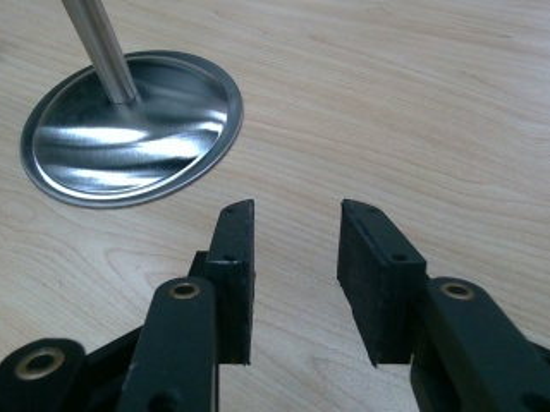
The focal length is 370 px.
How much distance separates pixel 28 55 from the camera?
29.6 cm

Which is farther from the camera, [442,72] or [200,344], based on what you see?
[442,72]

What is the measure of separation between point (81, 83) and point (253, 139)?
0.427 ft

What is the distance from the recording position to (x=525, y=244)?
18.9 centimetres

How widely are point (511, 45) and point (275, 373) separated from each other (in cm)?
28.7

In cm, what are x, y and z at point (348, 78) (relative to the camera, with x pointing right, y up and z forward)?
(5.2, 9.1, 26.5)

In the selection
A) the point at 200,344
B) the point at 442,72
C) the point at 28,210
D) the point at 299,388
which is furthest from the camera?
the point at 442,72

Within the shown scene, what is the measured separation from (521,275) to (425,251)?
45 millimetres

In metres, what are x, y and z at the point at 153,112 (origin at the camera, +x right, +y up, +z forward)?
(-0.077, 0.060, 0.236)

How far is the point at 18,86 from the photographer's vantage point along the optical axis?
0.274 m

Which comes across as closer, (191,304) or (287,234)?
(191,304)

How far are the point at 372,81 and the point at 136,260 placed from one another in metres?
0.195

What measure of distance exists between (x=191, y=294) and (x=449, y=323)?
45 mm

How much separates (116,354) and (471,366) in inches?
2.22

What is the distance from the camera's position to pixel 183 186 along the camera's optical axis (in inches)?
8.43

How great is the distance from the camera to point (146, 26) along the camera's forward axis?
0.313m

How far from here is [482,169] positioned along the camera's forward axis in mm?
217

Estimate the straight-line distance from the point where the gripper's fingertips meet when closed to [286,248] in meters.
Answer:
0.080

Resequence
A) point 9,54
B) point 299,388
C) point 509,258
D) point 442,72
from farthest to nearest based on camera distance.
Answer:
1. point 9,54
2. point 442,72
3. point 509,258
4. point 299,388

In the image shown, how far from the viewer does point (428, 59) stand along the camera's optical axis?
27.5cm

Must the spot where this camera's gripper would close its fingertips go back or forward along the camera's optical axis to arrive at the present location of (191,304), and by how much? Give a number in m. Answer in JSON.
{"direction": "back", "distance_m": 0.047}

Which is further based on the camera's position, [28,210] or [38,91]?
[38,91]

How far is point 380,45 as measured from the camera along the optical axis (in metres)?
0.287

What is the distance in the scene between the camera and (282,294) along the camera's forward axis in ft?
0.583

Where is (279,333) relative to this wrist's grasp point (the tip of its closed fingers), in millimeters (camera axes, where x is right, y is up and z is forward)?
(-4, -51, 55)

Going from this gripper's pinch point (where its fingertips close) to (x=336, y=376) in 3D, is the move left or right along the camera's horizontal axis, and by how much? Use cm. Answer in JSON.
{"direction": "right", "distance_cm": 2.0}

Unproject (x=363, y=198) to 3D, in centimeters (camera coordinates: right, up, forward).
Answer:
(4.9, 0.4, 20.8)
